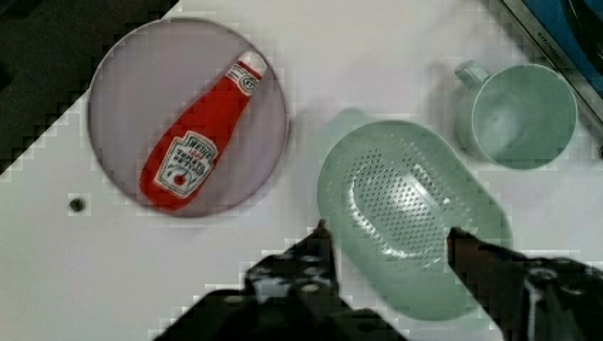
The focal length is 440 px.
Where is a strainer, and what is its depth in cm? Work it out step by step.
Location: (400, 192)
Endpoints: (350, 259), (461, 164)
Size in pixels = sqrt((461 - 350)**2 + (259 - 164)**2) = 146 px
Actual size ~ 18.2 cm
Depth = focal length * actual size / size in pixels = 440 * 18.2 / 146 = 54.8 cm
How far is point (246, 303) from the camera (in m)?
0.102
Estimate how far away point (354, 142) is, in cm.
55.4
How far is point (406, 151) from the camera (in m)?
0.555
